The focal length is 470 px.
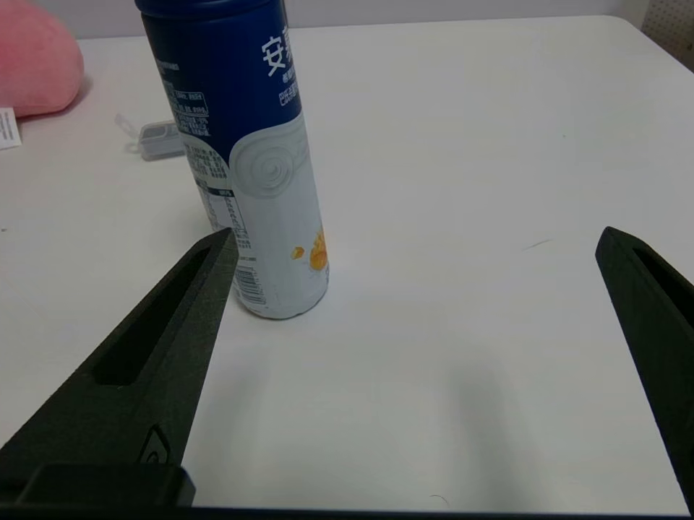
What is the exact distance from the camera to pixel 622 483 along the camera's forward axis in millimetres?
163

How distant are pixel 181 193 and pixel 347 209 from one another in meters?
0.12

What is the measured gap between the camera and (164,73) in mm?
159

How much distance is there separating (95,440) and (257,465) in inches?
5.12

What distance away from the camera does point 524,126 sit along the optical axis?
0.36 m

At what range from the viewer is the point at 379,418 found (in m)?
0.19

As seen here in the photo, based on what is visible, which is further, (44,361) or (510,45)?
(510,45)

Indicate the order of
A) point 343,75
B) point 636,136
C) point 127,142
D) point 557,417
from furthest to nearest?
point 343,75, point 127,142, point 636,136, point 557,417

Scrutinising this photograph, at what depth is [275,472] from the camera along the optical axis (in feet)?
0.59

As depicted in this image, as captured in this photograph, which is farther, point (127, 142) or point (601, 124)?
point (127, 142)

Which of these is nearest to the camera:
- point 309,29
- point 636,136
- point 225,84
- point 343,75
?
point 225,84

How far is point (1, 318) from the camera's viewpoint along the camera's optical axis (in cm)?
25.4

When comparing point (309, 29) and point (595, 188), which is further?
point (309, 29)

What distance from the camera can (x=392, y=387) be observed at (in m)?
0.20

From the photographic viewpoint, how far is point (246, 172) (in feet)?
0.58

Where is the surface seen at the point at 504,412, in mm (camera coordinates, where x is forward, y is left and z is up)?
(188, -65, -63)

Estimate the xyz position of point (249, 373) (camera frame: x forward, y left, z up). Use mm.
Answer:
(214, 44, -51)

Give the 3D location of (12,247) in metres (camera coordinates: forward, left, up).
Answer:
(0.299, 0.205, 0.008)

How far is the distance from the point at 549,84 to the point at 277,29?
33.7cm

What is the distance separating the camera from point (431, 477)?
0.565 feet

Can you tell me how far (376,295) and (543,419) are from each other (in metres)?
0.10

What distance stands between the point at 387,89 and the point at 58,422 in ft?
1.34

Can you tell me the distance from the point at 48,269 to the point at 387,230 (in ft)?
0.65
